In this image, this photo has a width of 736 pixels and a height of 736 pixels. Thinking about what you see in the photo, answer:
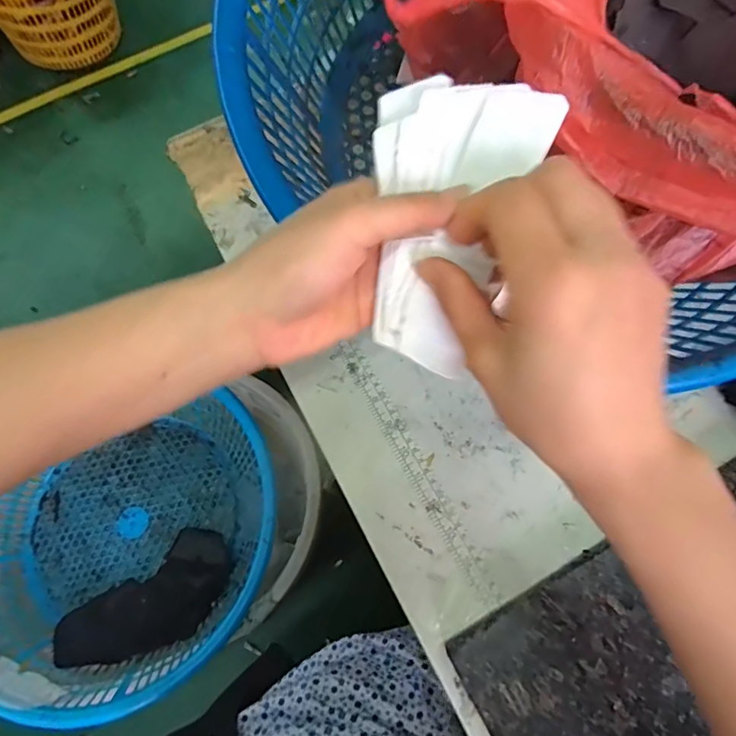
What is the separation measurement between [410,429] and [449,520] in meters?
0.082

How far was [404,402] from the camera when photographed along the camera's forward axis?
1.485 feet

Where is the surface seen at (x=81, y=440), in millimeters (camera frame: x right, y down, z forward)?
(-147, 37, 259)

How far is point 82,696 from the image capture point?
27.94 inches

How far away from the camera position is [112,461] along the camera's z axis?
0.921m

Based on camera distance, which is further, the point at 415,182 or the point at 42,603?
the point at 42,603

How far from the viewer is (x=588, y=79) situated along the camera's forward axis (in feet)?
0.926

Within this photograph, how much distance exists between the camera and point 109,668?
2.509ft

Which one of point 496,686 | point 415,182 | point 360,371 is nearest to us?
point 415,182

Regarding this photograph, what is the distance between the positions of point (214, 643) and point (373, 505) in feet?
1.463

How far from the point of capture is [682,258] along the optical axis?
0.359 metres

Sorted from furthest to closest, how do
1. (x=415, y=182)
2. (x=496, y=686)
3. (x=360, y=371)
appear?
(x=360, y=371)
(x=496, y=686)
(x=415, y=182)

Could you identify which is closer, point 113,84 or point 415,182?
point 415,182

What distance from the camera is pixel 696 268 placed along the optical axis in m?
0.361

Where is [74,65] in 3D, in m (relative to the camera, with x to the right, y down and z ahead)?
(-1.018, -1.047, 1.741)

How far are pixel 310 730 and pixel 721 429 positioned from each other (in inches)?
17.06

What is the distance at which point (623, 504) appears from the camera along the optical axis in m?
0.192

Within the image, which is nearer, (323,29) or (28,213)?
(323,29)

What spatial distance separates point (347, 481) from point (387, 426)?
0.194ft

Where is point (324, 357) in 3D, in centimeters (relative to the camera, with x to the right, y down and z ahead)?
(-4.1, -1.0, 47.2)

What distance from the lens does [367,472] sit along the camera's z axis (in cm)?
42.8

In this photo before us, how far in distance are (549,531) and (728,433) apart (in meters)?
0.176

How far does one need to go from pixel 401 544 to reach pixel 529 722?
0.143 metres
